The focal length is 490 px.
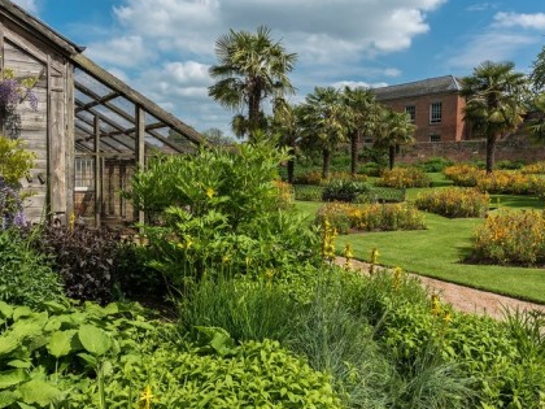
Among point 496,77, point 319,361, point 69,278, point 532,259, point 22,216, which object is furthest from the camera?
point 496,77

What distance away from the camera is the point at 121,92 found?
25.4 ft

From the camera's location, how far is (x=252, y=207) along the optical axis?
534 cm

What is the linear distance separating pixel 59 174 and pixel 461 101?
151ft

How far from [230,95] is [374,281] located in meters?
18.5

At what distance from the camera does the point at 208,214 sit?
510 cm

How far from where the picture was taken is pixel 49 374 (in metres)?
2.93

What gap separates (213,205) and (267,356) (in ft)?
8.05

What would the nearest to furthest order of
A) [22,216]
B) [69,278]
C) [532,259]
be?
[69,278] < [22,216] < [532,259]

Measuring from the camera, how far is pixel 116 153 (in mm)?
10030

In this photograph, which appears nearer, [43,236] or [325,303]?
[325,303]

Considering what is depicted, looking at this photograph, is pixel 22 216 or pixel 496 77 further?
pixel 496 77

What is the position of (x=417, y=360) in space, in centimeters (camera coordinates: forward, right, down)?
(361, 103, 111)

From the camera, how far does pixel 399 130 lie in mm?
33411

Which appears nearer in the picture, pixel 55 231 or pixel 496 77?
pixel 55 231

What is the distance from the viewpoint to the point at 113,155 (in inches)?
385

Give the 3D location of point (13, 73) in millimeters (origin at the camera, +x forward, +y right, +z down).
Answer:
(7163, -3911, -1979)

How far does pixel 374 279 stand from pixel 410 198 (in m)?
18.8

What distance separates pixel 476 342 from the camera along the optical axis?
3.97 m

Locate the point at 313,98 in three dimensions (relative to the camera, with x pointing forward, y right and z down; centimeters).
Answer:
(3298, 272, -715)

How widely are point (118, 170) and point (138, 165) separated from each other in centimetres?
515

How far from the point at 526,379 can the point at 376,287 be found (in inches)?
51.1

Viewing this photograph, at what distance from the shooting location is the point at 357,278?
4758 millimetres
